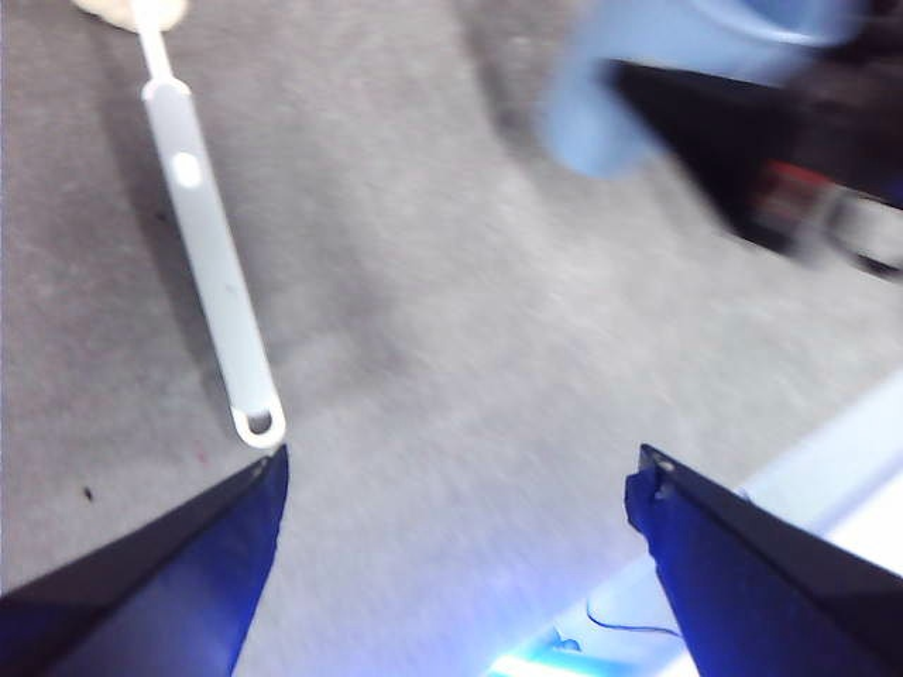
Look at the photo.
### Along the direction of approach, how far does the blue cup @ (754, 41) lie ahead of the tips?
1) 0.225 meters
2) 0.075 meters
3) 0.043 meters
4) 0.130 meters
4

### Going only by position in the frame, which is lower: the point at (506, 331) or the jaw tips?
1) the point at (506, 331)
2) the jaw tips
2

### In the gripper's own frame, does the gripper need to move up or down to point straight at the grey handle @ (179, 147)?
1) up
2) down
1

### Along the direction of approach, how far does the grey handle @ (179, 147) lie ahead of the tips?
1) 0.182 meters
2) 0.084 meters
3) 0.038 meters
1

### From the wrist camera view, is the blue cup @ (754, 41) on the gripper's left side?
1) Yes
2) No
2

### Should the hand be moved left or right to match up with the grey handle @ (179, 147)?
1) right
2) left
2

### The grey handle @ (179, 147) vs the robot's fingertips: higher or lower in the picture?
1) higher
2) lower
1

